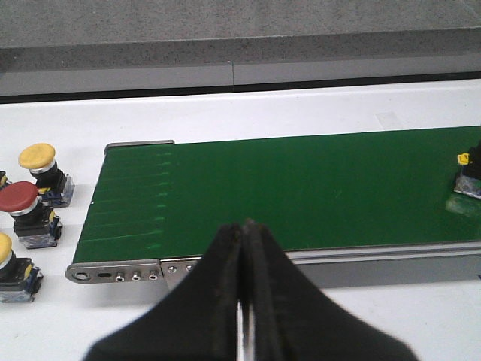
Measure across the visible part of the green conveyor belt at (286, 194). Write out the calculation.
Actual span ≈ 35.7 cm
Edges: (91, 205), (452, 185)
Span in pixels = √((452 − 91)² + (205 − 185)²) = 362 px
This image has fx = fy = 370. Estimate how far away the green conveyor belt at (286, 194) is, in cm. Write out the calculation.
Depth = focal length × actual span / span in pixels = 370 × 35.7 / 362 = 36.5 cm
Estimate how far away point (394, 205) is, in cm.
35.1
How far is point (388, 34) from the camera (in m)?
0.546
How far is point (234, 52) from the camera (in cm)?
56.0
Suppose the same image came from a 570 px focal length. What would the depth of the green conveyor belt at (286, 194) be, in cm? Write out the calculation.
Depth = focal length × actual span / span in pixels = 570 × 35.7 / 362 = 56.2 cm
